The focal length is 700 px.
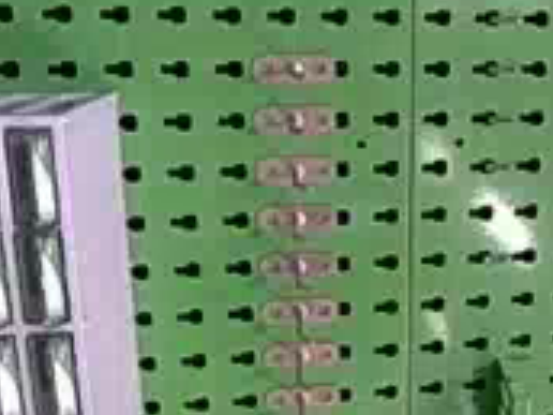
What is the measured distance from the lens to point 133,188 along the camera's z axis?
703 millimetres

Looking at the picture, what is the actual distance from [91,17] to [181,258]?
0.242 meters

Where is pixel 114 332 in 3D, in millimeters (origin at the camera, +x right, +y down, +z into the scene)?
(-139, 111, 667)

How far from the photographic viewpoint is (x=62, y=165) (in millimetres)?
543

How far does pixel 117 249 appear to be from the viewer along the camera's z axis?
0.676 metres

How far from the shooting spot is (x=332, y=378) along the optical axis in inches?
29.65

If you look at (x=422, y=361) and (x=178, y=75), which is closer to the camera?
(x=178, y=75)

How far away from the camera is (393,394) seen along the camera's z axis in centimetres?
76.7

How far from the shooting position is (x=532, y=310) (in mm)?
725

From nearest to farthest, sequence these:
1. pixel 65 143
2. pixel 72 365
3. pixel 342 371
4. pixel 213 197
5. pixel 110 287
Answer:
pixel 65 143, pixel 72 365, pixel 110 287, pixel 213 197, pixel 342 371

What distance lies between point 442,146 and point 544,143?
10.8 cm

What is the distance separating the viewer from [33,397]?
23.42 inches

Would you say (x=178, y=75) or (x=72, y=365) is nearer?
(x=72, y=365)

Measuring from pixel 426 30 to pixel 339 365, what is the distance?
36.0 centimetres

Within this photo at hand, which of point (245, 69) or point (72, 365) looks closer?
point (72, 365)

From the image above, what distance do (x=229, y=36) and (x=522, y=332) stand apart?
17.15 inches

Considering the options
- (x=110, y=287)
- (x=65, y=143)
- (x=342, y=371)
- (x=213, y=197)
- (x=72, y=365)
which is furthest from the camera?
(x=342, y=371)

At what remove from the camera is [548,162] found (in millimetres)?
678

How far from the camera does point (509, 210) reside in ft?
2.278

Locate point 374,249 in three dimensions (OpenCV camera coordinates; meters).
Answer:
(0.102, 0.043, 0.712)

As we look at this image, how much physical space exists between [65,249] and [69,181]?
1.99 inches

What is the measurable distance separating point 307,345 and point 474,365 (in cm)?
18.4

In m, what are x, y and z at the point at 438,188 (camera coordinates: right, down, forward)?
(0.166, -0.019, 0.691)
